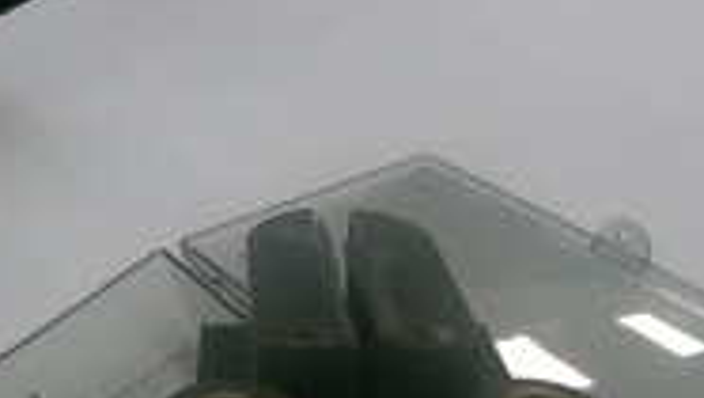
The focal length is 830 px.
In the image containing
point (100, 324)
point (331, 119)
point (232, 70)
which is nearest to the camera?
point (100, 324)

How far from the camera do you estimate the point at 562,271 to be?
0.978 feet

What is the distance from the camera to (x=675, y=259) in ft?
0.973

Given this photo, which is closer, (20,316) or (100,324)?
(100,324)

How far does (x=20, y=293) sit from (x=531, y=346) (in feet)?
0.656

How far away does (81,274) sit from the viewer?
12.90 inches

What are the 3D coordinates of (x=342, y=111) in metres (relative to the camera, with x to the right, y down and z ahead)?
(-0.006, -0.040, 0.391)

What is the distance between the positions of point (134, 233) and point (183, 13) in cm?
19.1

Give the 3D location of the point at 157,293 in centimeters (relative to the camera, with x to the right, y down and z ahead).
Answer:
(-6.5, 3.2, 26.9)

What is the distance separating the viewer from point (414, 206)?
330 millimetres

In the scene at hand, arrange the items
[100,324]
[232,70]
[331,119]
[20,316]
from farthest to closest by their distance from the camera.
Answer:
[232,70] > [331,119] > [20,316] > [100,324]

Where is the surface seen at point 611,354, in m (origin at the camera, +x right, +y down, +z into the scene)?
(0.082, 0.050, 0.268)

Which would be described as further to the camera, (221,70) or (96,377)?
(221,70)

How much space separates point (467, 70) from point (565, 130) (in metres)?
0.065

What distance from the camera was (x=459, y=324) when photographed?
0.083m

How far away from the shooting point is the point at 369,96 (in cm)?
39.9

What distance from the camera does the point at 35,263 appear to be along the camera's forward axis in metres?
0.337

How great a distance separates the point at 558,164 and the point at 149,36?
0.826 ft

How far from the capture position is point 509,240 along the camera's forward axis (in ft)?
1.027

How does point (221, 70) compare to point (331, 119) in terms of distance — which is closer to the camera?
point (331, 119)

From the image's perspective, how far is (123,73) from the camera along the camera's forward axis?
0.447 m

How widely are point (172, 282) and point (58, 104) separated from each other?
203 millimetres

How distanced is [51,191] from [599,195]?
0.783ft
